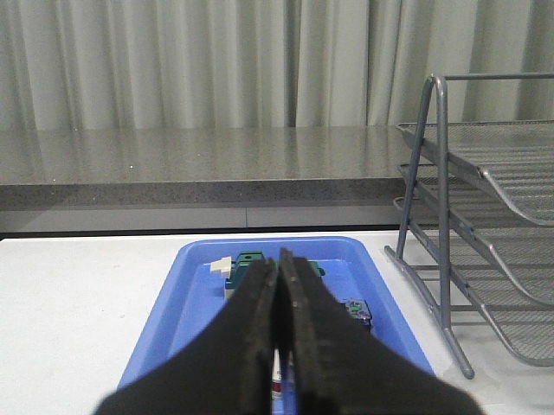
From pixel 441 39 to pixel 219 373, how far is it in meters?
1.34

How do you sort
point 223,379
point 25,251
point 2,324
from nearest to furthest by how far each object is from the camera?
1. point 223,379
2. point 2,324
3. point 25,251

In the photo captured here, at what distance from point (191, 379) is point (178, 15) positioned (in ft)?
4.12

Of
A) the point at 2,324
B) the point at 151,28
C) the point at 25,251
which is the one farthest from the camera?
the point at 151,28

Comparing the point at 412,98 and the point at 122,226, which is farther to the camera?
the point at 412,98

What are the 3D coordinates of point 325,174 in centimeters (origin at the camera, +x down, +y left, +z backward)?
(-2.5, -8.4, -74.2)

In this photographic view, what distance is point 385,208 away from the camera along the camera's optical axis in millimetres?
732

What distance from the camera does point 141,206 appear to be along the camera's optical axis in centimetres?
72.4

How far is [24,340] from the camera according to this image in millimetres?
461

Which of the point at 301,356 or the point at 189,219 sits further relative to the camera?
the point at 189,219

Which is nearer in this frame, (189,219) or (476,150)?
(476,150)

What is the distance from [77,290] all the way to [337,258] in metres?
0.36

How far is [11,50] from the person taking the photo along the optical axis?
1.27m

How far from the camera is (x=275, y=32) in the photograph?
3.945 feet

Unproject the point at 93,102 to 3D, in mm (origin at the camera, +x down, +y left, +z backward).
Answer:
(-257, 549, -1277)

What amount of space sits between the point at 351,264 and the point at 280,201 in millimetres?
183

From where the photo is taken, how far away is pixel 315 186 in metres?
0.71

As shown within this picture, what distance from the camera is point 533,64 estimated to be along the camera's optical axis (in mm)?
1246

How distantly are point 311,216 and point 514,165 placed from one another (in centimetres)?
31.8

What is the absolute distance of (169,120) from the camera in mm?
1313

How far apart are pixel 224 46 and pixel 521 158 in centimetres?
87.6

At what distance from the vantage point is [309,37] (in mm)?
1216

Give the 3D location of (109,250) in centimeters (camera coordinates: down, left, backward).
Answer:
(9.8, 26.7, -67.7)
